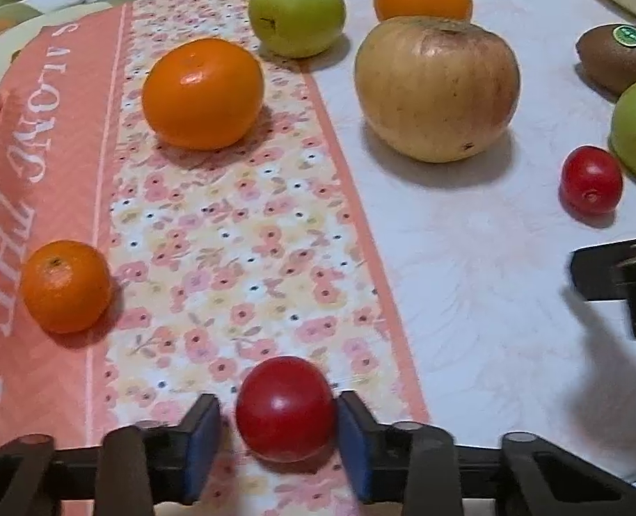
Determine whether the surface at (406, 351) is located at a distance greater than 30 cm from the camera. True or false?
False.

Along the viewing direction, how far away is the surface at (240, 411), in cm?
About 14.5 cm from the camera.

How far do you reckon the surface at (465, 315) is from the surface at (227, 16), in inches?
roughly 10.3 in

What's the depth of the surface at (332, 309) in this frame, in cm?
Estimated at 18.8 cm.

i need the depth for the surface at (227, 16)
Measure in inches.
12.9 in or so.

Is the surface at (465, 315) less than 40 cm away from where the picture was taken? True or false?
True.

